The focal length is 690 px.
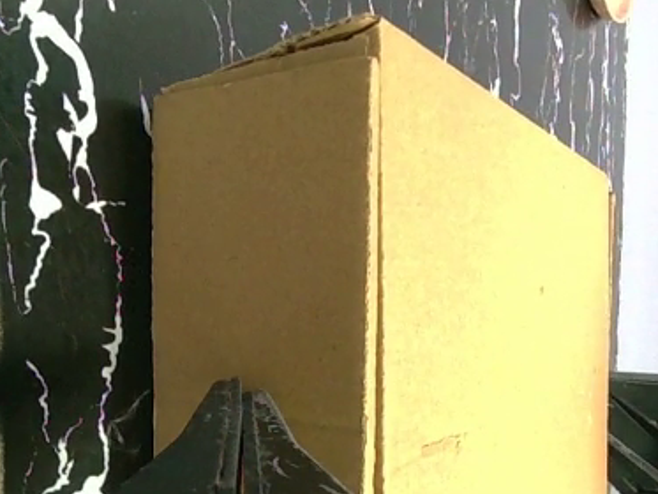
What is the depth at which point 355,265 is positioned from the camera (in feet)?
0.451

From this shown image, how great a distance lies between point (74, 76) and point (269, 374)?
0.081 m

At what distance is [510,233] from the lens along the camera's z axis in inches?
8.34

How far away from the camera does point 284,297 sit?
14.5 cm

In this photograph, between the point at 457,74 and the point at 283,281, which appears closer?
the point at 283,281

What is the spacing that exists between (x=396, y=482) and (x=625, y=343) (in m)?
0.683

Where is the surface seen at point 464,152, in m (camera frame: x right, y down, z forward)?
(0.033, -0.023, 0.179)

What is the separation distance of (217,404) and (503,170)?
119mm

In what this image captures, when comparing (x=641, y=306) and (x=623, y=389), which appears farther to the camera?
(x=641, y=306)

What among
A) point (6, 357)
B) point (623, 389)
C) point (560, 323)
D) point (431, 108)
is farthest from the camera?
point (623, 389)

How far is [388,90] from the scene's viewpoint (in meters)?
0.144

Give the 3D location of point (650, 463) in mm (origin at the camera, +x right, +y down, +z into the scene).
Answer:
(165, 112, 362)

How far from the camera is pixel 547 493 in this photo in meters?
0.248

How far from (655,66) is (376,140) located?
2.414 ft

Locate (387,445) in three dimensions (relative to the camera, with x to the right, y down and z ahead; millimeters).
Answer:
(12, 41, 141)

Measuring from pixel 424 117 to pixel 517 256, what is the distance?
0.077 metres

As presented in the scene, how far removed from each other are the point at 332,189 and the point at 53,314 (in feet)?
0.222

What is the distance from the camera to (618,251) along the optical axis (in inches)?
29.38

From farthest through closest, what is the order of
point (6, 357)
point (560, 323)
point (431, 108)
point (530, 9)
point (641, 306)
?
point (641, 306) → point (530, 9) → point (560, 323) → point (431, 108) → point (6, 357)

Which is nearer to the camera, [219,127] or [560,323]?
[219,127]

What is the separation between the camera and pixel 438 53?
1.090ft

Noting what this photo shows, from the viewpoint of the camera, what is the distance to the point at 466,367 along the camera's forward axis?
18.1 centimetres

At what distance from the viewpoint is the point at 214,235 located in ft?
0.505
